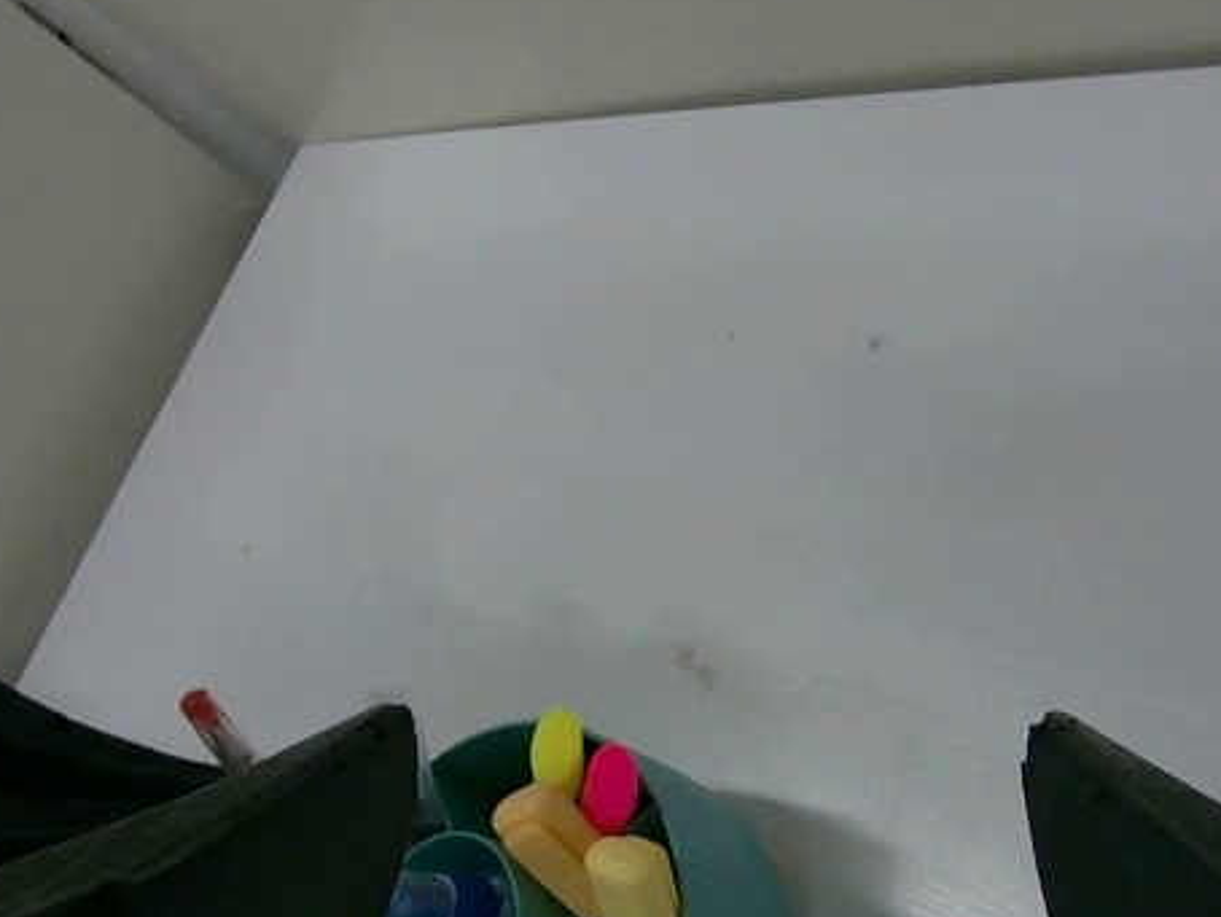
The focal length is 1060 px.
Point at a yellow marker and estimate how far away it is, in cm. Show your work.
Pixel: (558, 748)
Edges: (558, 708), (558, 789)
Apparent size = 789 - 708 = 81 px
True size ≈ 2.6 cm
Distance from the camera = focal length × true size / apparent size = 1060 × 2.6 / 81 = 34.0 cm
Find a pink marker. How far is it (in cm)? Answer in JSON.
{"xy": [611, 783], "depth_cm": 32.4}
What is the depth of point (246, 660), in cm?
61.8
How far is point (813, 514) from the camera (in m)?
0.462
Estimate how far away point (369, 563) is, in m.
0.595
